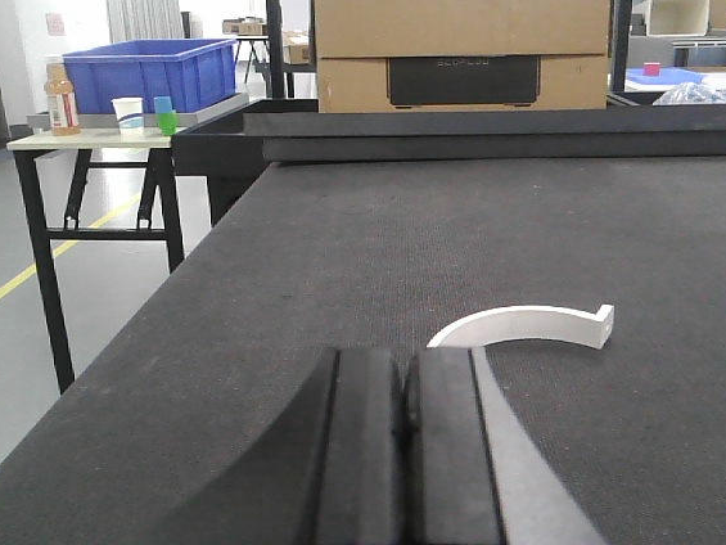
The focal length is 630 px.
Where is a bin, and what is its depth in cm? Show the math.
Location: (156, 71)
Opposite edges: (70, 77), (234, 75)
Size in the image = √((234 - 70)² + (77 - 75)²) = 164 px
True size ≈ 46.3 cm
Depth = focal length · true size / size in the image = 630 · 46.3 / 164 = 177.9 cm
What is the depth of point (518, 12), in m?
1.009
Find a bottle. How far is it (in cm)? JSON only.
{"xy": [59, 97], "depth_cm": 163.8}
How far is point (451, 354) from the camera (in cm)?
10.4
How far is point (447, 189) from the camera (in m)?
0.872
